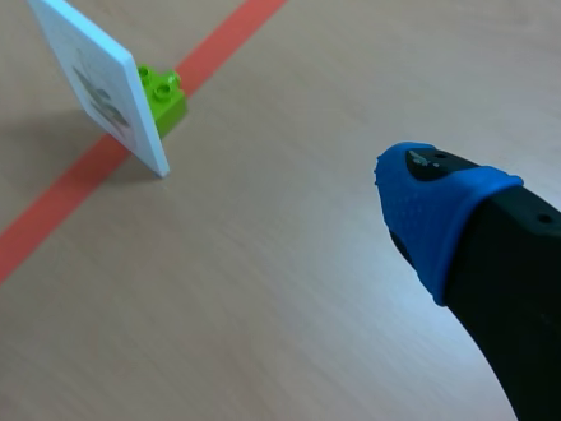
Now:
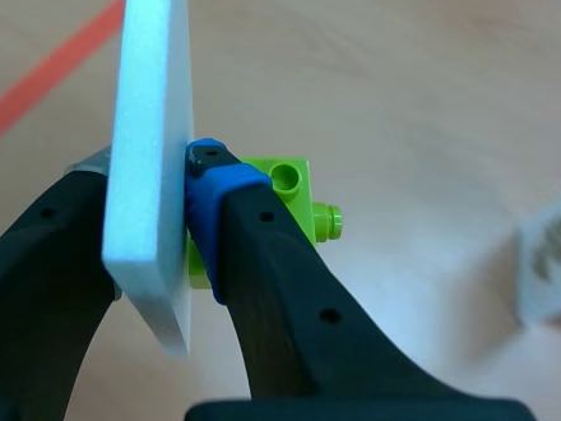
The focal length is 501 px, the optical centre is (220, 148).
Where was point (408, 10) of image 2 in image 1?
out of view
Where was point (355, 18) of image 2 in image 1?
out of view
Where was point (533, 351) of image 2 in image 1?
out of view
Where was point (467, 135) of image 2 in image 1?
out of view
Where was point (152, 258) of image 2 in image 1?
moved
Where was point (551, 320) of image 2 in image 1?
out of view
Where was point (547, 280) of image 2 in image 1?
out of view
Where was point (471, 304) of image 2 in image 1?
out of view
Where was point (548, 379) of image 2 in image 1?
out of view
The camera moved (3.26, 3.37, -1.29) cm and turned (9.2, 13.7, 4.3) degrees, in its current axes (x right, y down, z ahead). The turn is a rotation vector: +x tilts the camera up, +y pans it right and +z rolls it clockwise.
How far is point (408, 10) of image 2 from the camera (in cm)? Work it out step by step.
Same point in image 1: out of view, so can't triangulate
Estimated depth ≈ 37.7 cm
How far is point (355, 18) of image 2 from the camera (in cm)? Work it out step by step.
Same point in image 1: out of view, so can't triangulate
Estimated depth ≈ 36.6 cm
